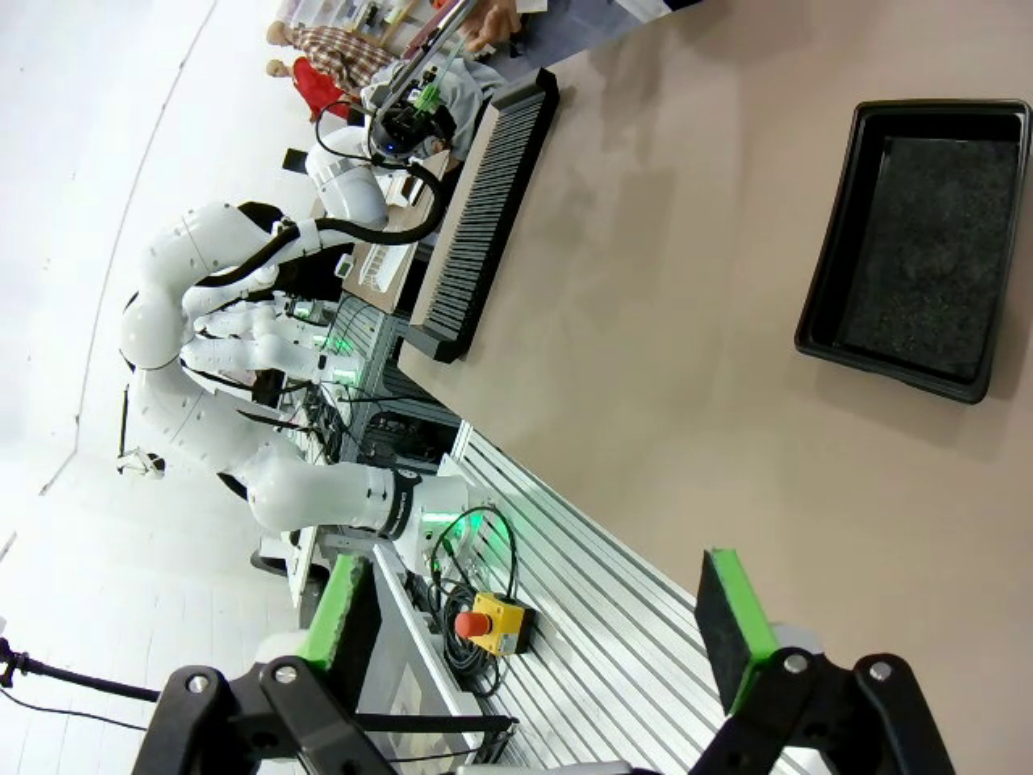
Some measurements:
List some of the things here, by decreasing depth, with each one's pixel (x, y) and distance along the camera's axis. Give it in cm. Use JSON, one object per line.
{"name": "black ridged rack", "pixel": [526, 108], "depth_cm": 84.6}
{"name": "black plastic tray", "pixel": [909, 284], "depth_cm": 29.7}

